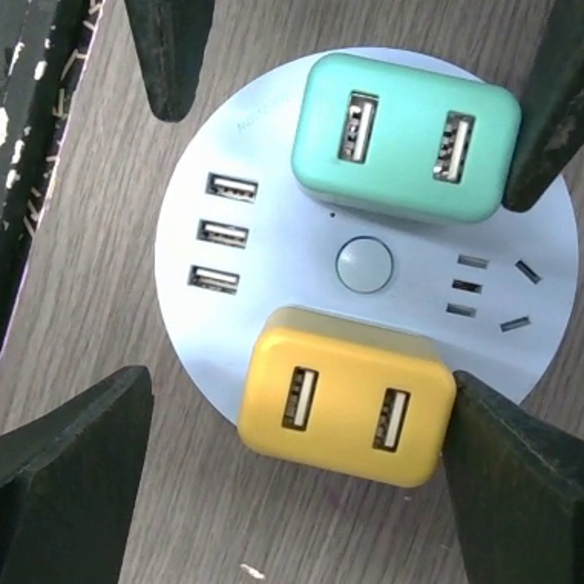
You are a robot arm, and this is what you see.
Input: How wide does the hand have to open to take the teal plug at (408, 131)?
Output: 2.6 centimeters
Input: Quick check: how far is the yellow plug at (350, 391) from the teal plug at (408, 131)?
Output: 4.9 centimeters
